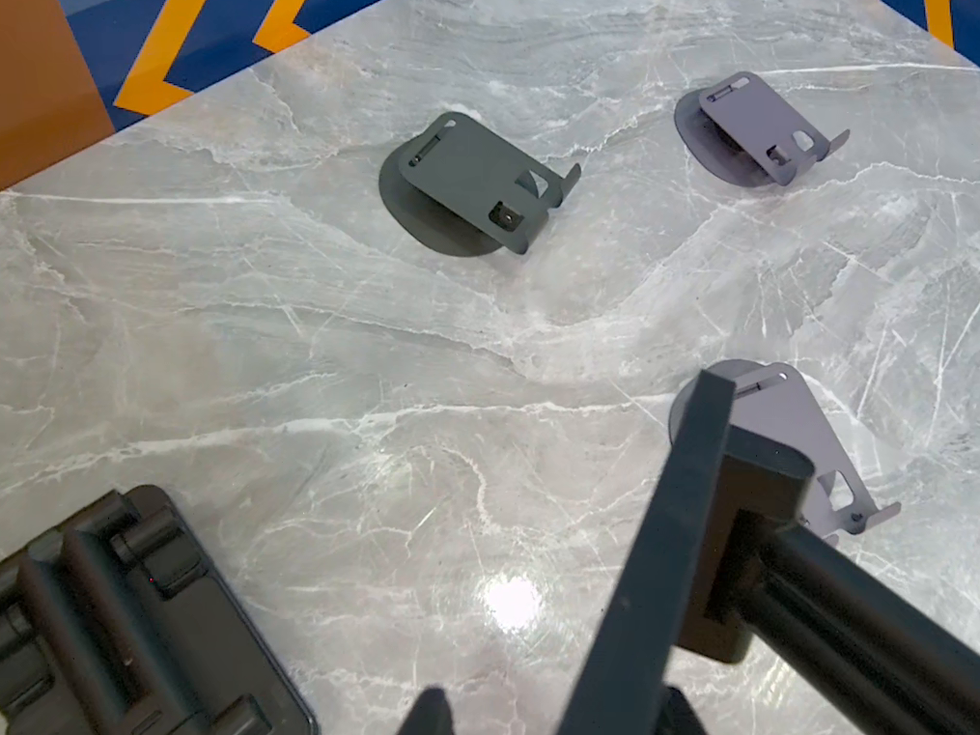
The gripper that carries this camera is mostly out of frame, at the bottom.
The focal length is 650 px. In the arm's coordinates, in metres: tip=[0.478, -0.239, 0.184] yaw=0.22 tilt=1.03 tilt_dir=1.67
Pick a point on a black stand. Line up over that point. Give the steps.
Black stand: pixel (730, 571)
Spot straight below the gripper: (552, 721)
Offset right in the image ~ 0.046 m
Offset up in the image ~ 0.031 m
Image right, in the arm's axes = (cos(yaw), sin(yaw)) = (cos(0.22), sin(0.22)) = (0.976, 0.218)
Image up, in the arm's axes = (-sin(yaw), cos(yaw)) = (-0.218, 0.976)
Move = offset right * image right + offset up * image up = 0.046 * (0.976, 0.218) + 0.031 * (-0.218, 0.976) = (0.038, 0.040) m
New position = tip + move = (0.478, -0.239) + (0.038, 0.040) = (0.516, -0.199) m
Distance to move = sqrt(0.038**2 + 0.040**2) = 0.055 m
Lined up before the move (within 0.02 m)? 0.055 >= 0.02, so no
